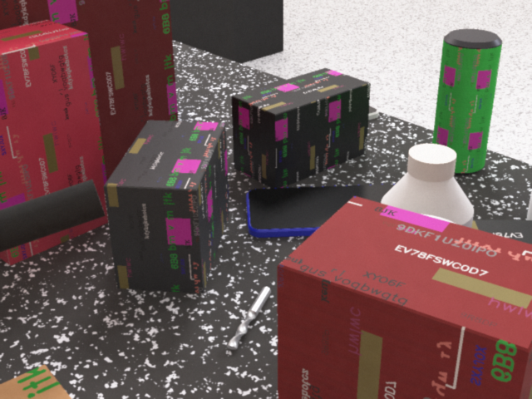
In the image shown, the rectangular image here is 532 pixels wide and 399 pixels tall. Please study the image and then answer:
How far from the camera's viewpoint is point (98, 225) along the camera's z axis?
642mm

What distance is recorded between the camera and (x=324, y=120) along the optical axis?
27.83 inches

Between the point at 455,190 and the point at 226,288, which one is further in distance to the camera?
the point at 226,288

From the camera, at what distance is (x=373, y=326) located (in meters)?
0.282

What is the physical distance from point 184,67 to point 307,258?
0.764 meters

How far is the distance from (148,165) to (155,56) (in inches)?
7.64

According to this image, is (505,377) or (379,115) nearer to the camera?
(505,377)

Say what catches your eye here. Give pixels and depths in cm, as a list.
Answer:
- can [466,96]: 67.9 cm

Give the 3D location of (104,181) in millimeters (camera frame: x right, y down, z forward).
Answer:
(-139, -15, 630)

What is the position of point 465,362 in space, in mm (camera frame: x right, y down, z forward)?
(72, 59, 265)

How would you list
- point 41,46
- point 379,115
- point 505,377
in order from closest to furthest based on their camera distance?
point 505,377 → point 41,46 → point 379,115

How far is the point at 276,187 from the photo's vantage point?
0.697 metres

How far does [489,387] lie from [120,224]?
33.1 cm

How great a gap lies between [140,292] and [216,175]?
0.358 ft

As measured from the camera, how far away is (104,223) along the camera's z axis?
2.119 feet

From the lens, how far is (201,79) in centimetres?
97.9

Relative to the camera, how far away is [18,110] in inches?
21.65

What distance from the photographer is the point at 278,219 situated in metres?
0.636
